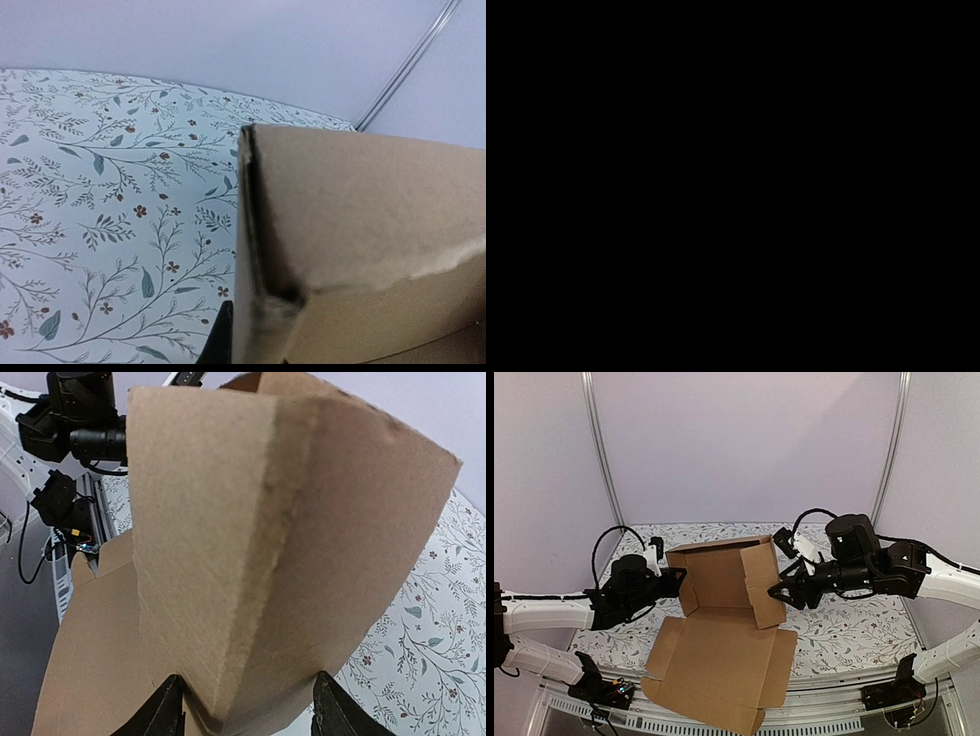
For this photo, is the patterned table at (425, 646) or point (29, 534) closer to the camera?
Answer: That would be the patterned table at (425, 646).
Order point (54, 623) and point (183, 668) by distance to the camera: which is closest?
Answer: That would be point (183, 668).
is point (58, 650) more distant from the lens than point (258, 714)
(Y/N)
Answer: Y
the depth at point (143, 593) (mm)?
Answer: It's 97 millimeters away.
